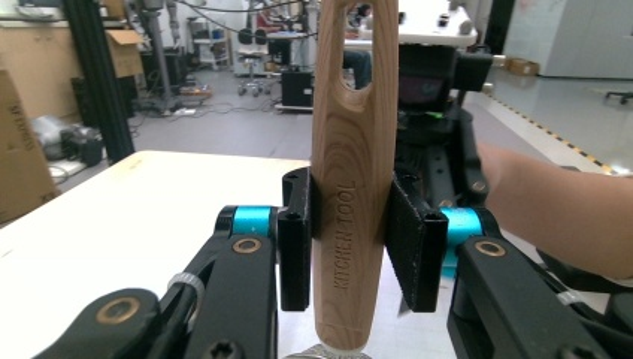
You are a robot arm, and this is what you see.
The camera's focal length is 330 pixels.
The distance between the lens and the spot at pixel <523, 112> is 3.157 metres.
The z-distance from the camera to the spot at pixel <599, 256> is 0.275 metres.
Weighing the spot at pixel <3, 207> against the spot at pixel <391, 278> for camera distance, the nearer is the spot at pixel <391, 278>.
